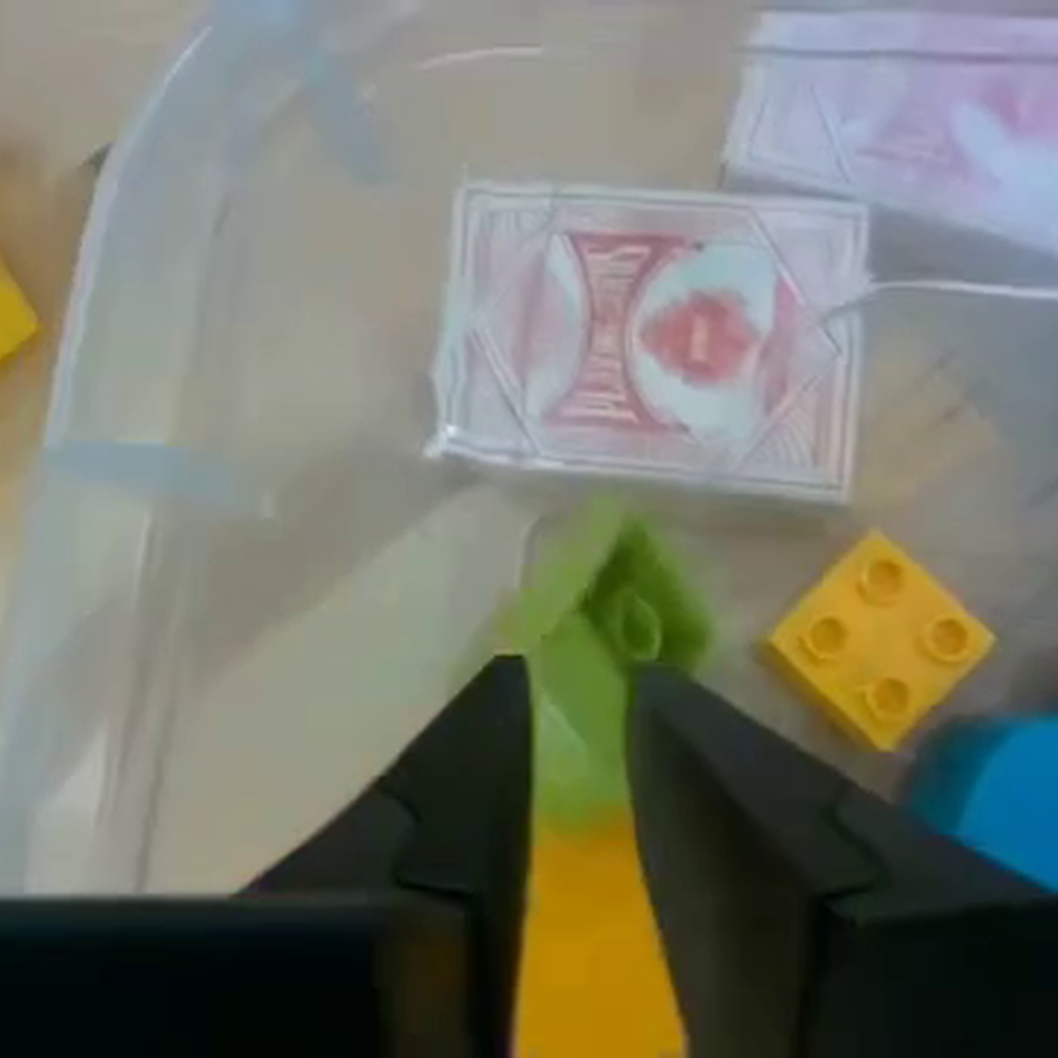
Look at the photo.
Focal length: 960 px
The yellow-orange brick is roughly 0.033 m across.
